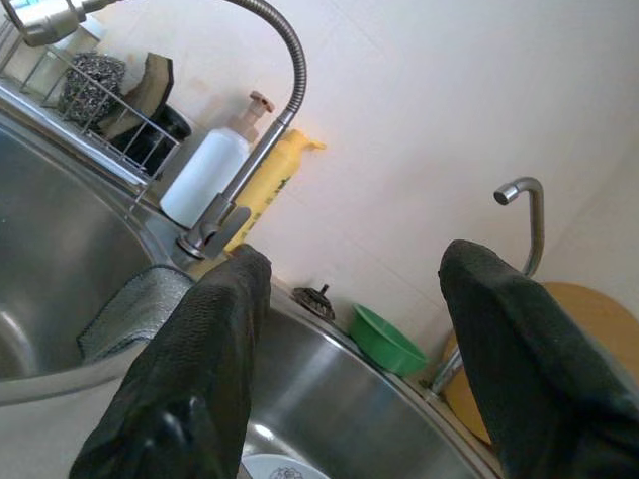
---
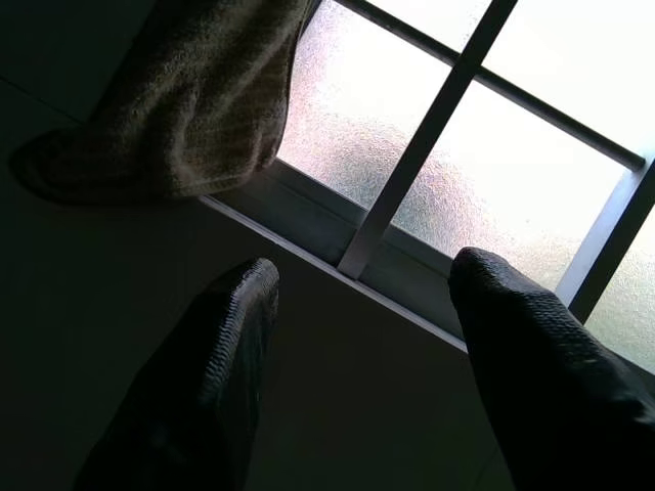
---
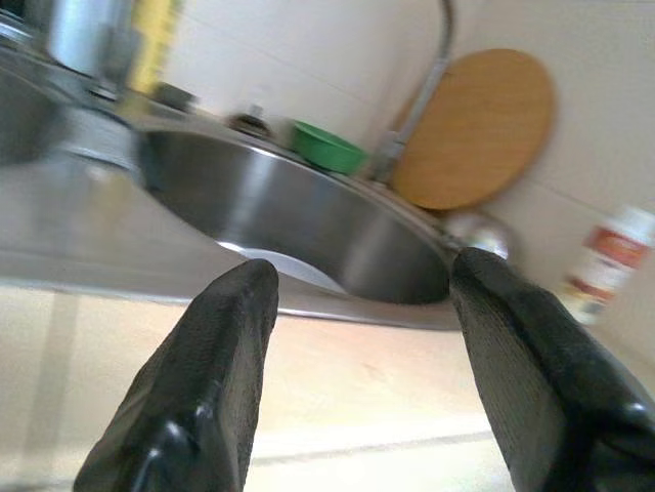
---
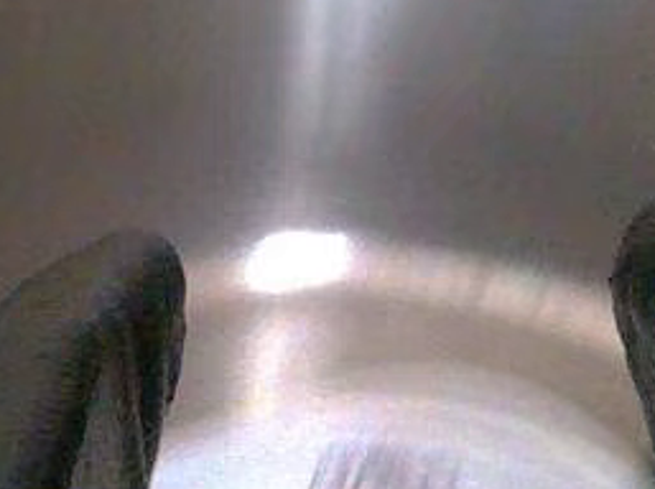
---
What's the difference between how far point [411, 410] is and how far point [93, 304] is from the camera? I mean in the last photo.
21.2cm
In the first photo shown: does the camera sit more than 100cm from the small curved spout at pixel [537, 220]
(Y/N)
N
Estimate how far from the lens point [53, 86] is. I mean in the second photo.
27.7cm
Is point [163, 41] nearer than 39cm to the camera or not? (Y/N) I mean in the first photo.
N
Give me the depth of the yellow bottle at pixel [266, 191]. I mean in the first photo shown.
53.1cm
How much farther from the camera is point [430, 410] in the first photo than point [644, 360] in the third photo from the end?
17.4cm
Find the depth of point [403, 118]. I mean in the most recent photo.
31.6cm
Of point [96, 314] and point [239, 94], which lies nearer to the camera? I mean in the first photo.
Point [96, 314]
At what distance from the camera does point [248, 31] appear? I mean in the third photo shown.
60.3cm
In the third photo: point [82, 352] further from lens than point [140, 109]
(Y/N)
N
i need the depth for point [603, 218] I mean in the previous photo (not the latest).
49.4cm
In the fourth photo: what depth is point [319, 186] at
32.4cm
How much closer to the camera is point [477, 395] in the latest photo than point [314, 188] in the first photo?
29.4cm
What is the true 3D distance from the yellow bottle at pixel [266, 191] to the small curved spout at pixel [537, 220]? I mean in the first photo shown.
37.2cm
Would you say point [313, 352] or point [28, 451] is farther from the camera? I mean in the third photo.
Point [313, 352]
